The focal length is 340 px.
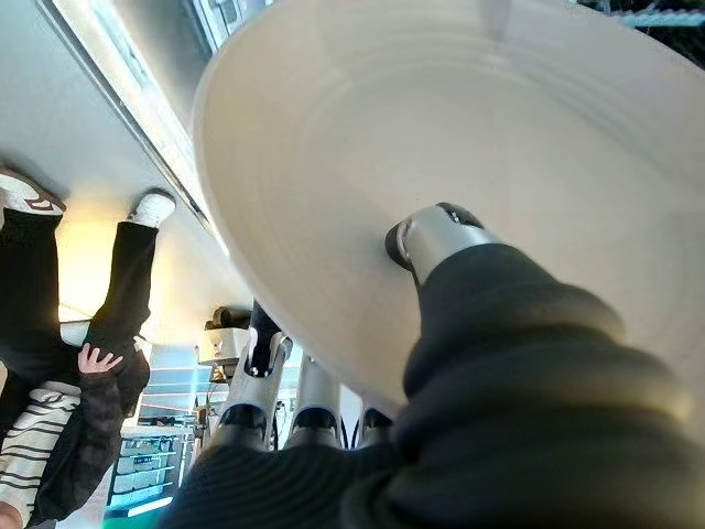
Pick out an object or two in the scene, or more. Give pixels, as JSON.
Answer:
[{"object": "white plate", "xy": [362, 166]}]

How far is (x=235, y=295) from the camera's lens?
5.732 ft

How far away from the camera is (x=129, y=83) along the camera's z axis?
23.0 cm

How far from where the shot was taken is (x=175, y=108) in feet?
0.84

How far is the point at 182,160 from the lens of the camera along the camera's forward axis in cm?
29.4

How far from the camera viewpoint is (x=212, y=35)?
236mm

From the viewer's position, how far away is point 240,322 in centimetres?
190.3

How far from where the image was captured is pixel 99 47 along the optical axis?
209 mm
